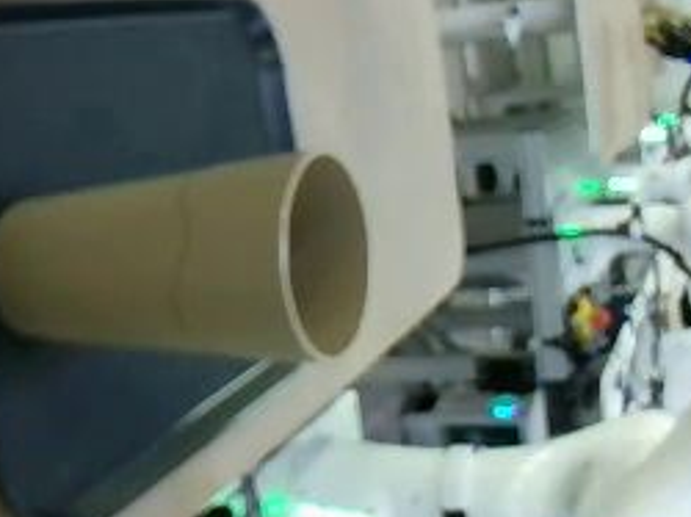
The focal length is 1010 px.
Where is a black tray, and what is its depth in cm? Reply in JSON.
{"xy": [53, 92], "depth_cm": 50.0}
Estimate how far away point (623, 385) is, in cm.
238.1
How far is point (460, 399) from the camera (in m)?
2.964
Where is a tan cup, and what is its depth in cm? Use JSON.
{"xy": [236, 258], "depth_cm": 37.1}
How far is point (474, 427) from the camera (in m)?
2.925
